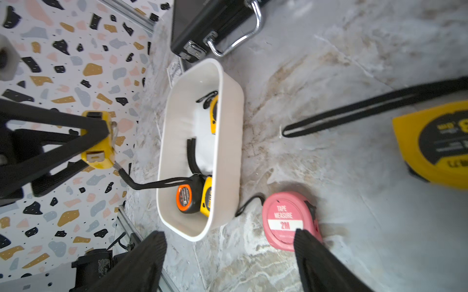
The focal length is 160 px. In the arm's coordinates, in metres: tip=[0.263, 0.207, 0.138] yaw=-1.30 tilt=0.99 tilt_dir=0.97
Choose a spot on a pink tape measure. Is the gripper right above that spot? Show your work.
Pink tape measure: at (288, 213)
Where the gripper would land: (303, 216)
Error right in the picture ≈ -0.016 m
Error up in the picture ≈ 0.001 m
Picture right, in the arm's axes = (cos(yaw), sin(yaw)) = (cos(-1.30), sin(-1.30)) = (0.267, -0.964)
Picture up, in the arm's axes = (-sin(yaw), cos(yaw)) = (0.964, 0.267)
Move = error right × picture right + error up × picture up = -0.016 × (0.267, -0.964) + 0.001 × (0.964, 0.267) = (-0.003, 0.016) m
Target = tip + move = (0.263, 0.207) + (-0.003, 0.016) = (0.260, 0.223) m
Distance to move = √((-0.003)² + 0.016²) = 0.016 m
Lined up (within 0.02 m)? 0.016 < 0.02, so yes
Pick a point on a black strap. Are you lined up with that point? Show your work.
Black strap: at (410, 95)
Where the gripper would land: (303, 216)
Error right in the picture ≈ 0.092 m
Error up in the picture ≈ 0.098 m
Picture right, in the arm's axes = (cos(yaw), sin(yaw)) = (cos(-1.30), sin(-1.30)) = (0.267, -0.964)
Picture up, in the arm's axes = (-sin(yaw), cos(yaw)) = (0.964, 0.267)
Move = error right × picture right + error up × picture up = 0.092 × (0.267, -0.964) + 0.098 × (0.964, 0.267) = (0.119, -0.063) m
Target = tip + move = (0.263, 0.207) + (0.119, -0.063) = (0.382, 0.144) m
Distance to move = √(0.119² + (-0.063)²) = 0.135 m
Lined up (within 0.02 m)? 0.135 ≥ 0.02, so no
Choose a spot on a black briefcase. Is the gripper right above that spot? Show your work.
Black briefcase: at (205, 20)
Where the gripper would land: (303, 216)
Error right in the picture ≈ -0.123 m
Error up in the picture ≈ 0.289 m
Picture right, in the arm's axes = (cos(yaw), sin(yaw)) = (cos(-1.30), sin(-1.30)) = (0.267, -0.964)
Picture up, in the arm's axes = (-sin(yaw), cos(yaw)) = (0.964, 0.267)
Move = error right × picture right + error up × picture up = -0.123 × (0.267, -0.964) + 0.289 × (0.964, 0.267) = (0.246, 0.196) m
Target = tip + move = (0.263, 0.207) + (0.246, 0.196) = (0.509, 0.403) m
Distance to move = √(0.246² + 0.196²) = 0.315 m
Lined up (within 0.02 m)? 0.315 ≥ 0.02, so no
